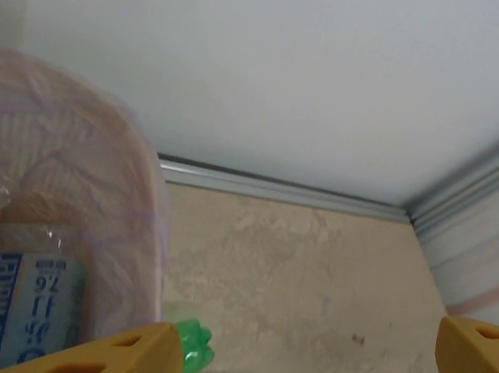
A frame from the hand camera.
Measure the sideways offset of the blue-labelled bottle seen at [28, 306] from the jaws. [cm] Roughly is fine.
17 centimeters left
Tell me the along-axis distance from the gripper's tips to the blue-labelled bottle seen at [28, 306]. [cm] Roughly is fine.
About 10 centimeters
